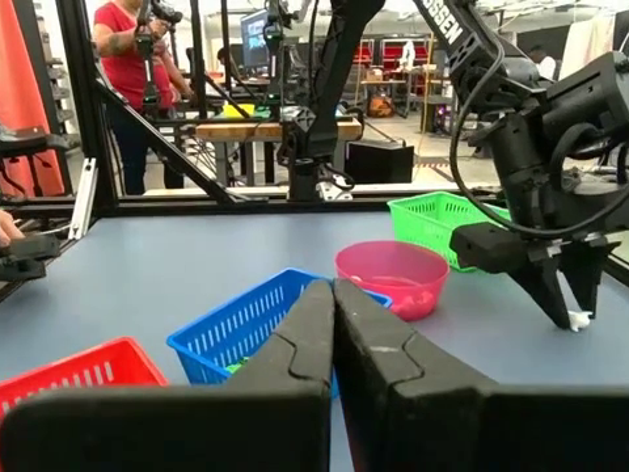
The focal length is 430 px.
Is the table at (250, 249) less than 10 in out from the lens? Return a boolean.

False

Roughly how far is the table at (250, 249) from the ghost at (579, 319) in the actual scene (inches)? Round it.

~16 in.

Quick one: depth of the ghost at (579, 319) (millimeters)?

~418 mm.

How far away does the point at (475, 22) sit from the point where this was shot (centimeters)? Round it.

~45 cm.

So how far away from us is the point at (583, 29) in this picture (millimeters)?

~3618 mm.

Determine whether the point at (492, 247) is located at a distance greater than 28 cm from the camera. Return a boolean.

True

